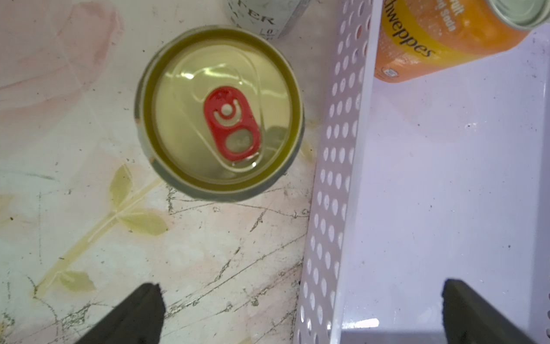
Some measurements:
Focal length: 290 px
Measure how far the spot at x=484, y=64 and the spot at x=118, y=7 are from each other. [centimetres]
30.9 cm
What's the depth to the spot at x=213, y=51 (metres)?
0.101 m
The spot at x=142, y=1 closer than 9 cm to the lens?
no
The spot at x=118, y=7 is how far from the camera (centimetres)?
19.5 cm
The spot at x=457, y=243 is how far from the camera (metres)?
0.258 m
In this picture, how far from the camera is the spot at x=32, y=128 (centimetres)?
19.3 cm
